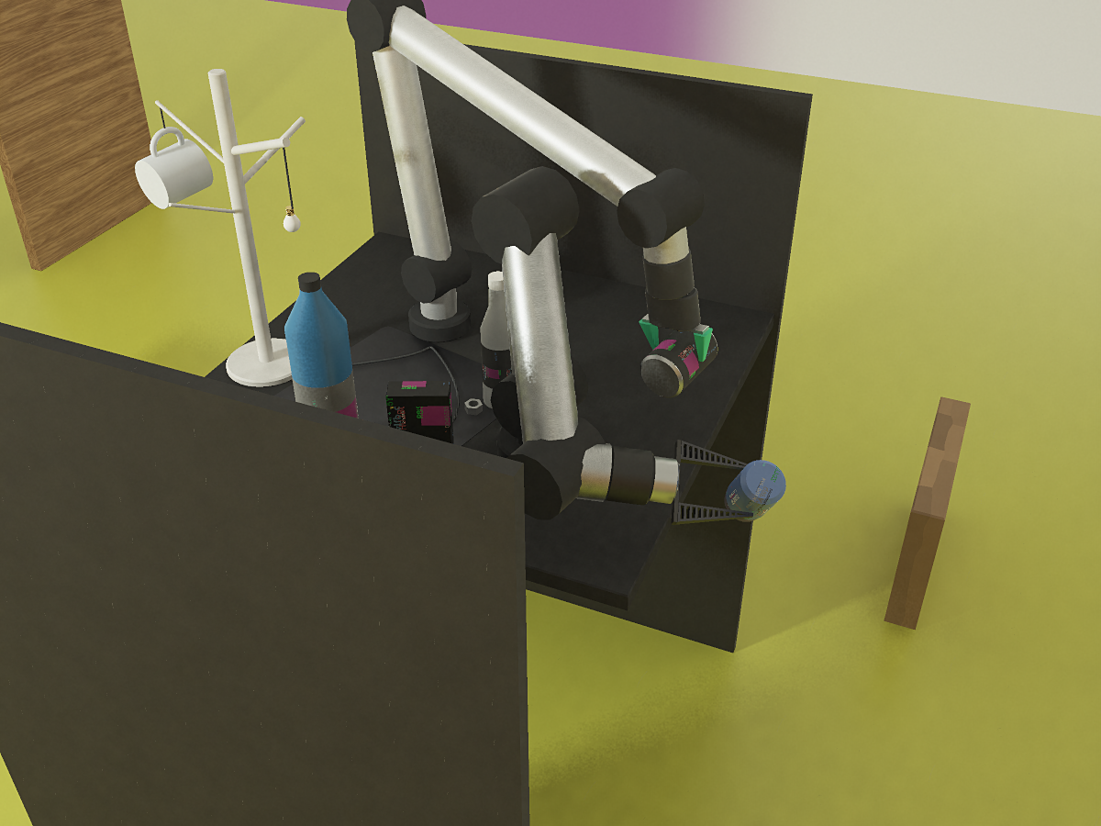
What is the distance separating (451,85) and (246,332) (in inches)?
88.02

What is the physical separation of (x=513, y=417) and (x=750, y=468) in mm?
369

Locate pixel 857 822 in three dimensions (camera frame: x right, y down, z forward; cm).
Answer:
(61.2, 81.7, 227.2)

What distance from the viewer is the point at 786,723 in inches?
97.25

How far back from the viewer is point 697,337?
65.03 inches

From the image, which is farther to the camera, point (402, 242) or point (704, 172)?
point (402, 242)

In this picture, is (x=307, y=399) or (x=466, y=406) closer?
(x=307, y=399)

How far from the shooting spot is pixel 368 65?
2.159 meters

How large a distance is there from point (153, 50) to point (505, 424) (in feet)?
17.015

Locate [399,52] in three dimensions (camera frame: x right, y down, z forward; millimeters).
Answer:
(-236, -563, 1782)

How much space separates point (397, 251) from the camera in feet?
7.547

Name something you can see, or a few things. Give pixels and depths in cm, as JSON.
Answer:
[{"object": "nut", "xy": [473, 407], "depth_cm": 183.8}, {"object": "mug", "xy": [172, 170], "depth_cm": 182.4}]

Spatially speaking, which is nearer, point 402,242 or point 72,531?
point 72,531

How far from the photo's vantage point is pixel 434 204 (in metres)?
1.909

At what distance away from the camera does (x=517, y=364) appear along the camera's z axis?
1506 mm

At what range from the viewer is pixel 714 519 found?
1.512 metres

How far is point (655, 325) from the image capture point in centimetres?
167.5

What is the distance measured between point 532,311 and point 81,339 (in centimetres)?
270.1
